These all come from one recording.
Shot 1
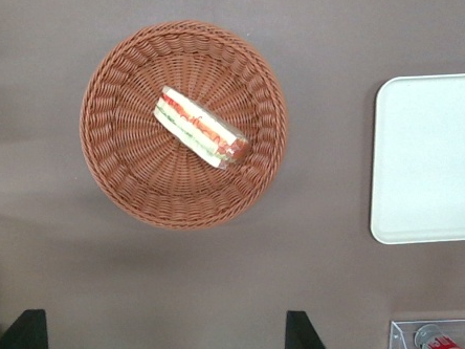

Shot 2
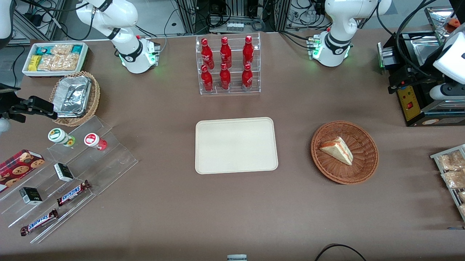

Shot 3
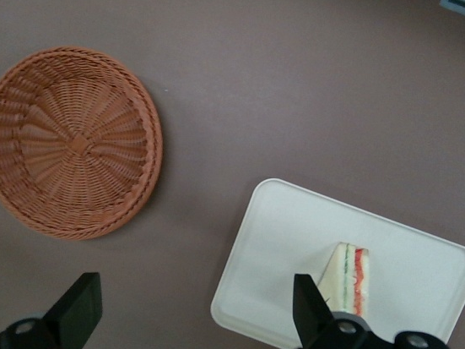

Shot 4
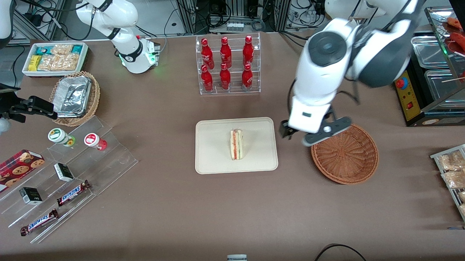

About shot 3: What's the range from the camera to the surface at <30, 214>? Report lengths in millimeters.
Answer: Relative to the camera, the surface at <30, 214> sits at a depth of 510 mm.
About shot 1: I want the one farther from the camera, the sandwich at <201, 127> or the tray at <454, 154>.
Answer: Between the sandwich at <201, 127> and the tray at <454, 154>, the object deeper in the scene is the tray.
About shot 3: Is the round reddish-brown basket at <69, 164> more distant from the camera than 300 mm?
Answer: Yes.
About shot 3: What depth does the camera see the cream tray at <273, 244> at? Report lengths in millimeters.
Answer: The cream tray at <273, 244> sits 538 mm from the camera.
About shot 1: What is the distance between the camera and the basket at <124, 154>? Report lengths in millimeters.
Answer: The camera sees the basket at <124, 154> at a depth of 615 mm.
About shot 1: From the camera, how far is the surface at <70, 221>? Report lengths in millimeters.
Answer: The z-distance from the camera to the surface at <70, 221> is 641 mm.
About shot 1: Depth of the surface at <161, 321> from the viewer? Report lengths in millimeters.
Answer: The surface at <161, 321> appears at a camera distance of 689 mm.
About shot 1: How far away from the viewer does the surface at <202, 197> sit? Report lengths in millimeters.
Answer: The camera's distance to the surface at <202, 197> comes out to 631 mm.
